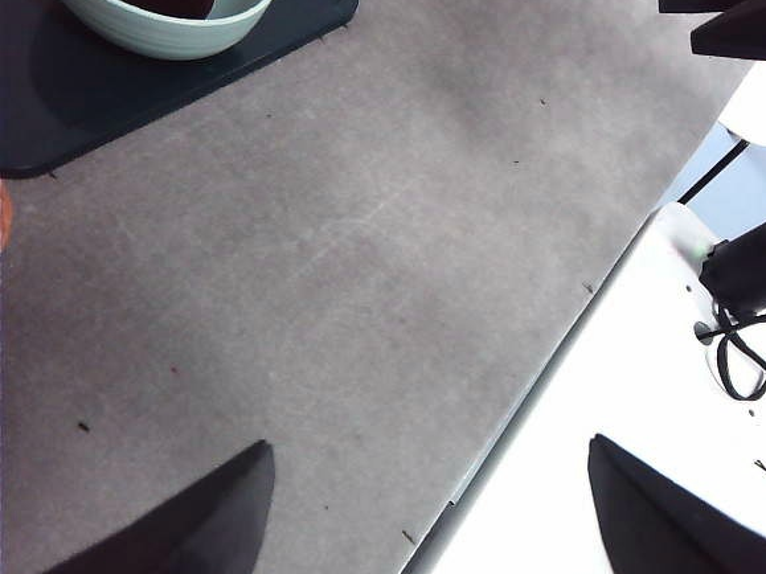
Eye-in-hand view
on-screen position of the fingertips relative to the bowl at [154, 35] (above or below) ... below
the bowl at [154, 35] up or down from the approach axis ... up
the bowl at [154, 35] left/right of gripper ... left
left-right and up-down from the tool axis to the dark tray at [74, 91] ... left: 18.0 centimetres; up: 6.8 centimetres
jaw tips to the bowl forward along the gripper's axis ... 20.7 centimetres
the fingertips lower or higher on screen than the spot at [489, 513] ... higher
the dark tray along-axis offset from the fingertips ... 21.6 centimetres
